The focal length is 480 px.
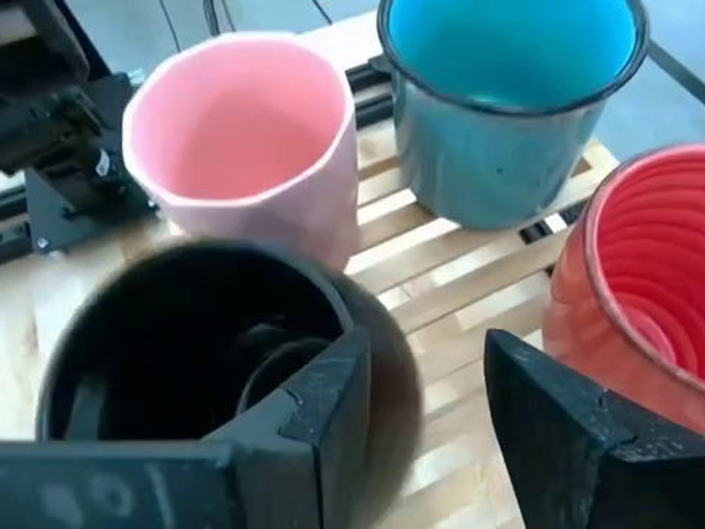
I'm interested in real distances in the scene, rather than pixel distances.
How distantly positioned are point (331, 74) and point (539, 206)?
0.130 m

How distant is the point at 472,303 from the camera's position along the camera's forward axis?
0.784 ft

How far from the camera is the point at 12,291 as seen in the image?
47.4 centimetres

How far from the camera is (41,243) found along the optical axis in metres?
0.463

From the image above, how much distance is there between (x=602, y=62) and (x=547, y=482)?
18.6 cm

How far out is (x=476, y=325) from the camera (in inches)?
9.18

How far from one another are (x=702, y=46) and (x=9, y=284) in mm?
1899

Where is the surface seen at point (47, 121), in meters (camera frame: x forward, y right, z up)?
(0.391, -0.240, 0.113)

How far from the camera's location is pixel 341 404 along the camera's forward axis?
0.233ft

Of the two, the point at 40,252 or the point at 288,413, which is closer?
the point at 288,413

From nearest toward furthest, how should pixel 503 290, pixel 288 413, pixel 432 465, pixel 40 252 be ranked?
1. pixel 288 413
2. pixel 432 465
3. pixel 503 290
4. pixel 40 252

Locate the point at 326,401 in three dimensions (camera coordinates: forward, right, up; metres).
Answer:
(0.070, -0.004, -0.020)

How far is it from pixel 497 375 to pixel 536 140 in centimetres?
12.6

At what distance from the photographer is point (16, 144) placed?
1.258 feet

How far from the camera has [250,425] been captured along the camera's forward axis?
64 millimetres

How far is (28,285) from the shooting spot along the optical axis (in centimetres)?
47.6

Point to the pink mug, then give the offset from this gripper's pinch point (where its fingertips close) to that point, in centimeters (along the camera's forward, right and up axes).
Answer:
(244,140), offset (10.1, -6.4, 7.3)

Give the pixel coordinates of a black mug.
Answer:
[196,360]

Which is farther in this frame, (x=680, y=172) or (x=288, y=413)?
(x=680, y=172)
